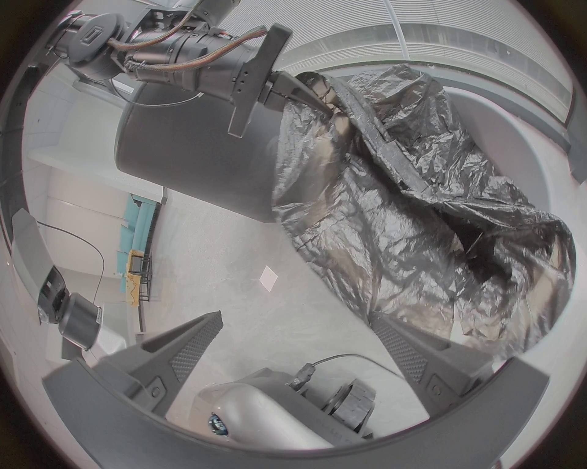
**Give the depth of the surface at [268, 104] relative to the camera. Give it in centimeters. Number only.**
12.3

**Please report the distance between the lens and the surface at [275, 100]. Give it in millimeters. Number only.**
119

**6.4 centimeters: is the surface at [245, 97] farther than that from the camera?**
yes

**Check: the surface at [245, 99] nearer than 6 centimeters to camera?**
no

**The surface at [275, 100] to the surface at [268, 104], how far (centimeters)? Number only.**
0.9

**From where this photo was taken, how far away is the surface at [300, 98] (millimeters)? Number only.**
114

